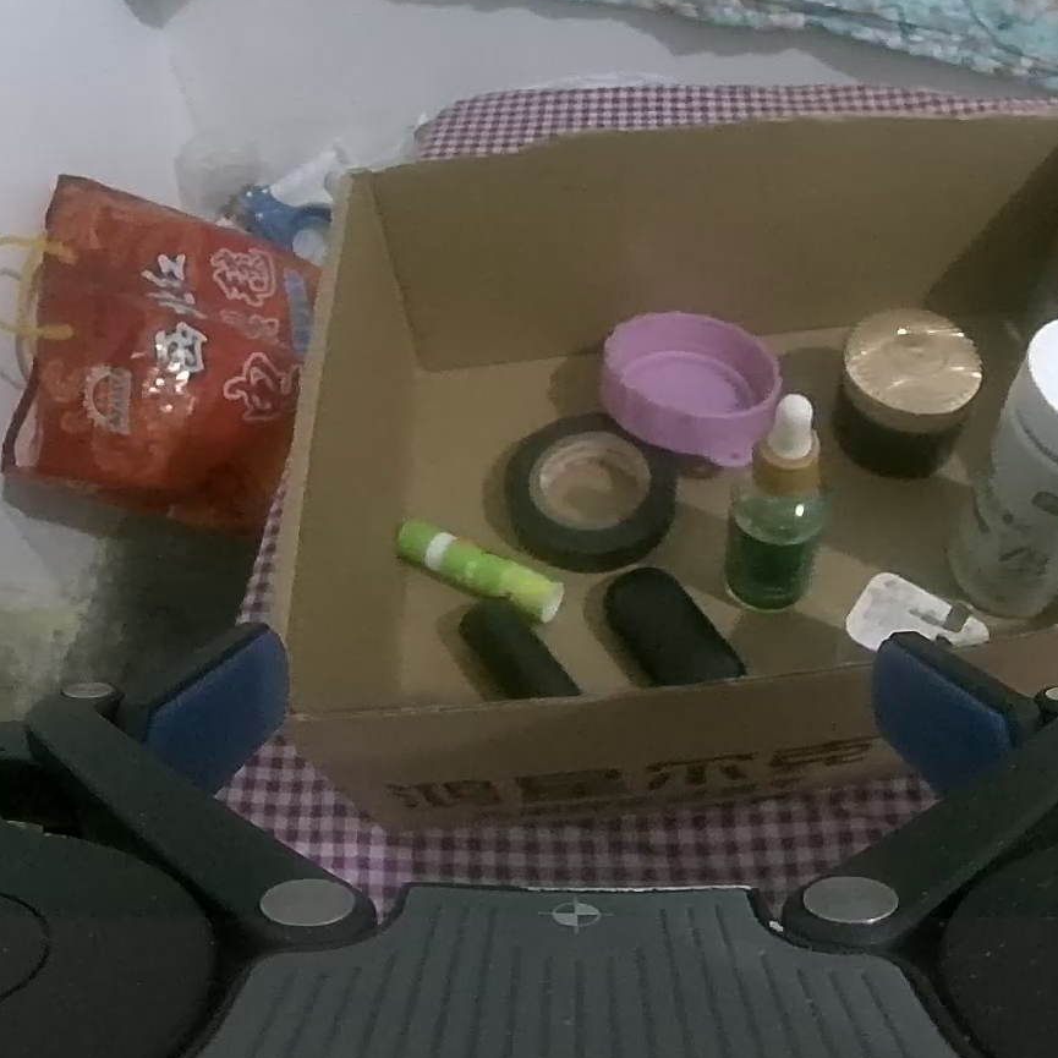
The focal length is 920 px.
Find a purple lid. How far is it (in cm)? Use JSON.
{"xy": [696, 385], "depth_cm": 38.5}
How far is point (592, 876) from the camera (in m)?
0.264
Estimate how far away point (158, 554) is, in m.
0.924
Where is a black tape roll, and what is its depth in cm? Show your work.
Location: (593, 495)
Opposite edges: (513, 451), (661, 540)
Size in pixels = √((661 − 513)² + (540 − 451)²) = 173 px
Physical size ≈ 7.0 cm
Distance = focal length × physical size / size in pixels = 920 × 7.0 / 173 = 37.2 cm
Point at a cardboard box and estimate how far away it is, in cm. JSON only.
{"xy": [478, 280], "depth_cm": 36.6}
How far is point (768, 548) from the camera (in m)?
0.291
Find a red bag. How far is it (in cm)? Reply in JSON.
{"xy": [173, 325], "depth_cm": 73.4}
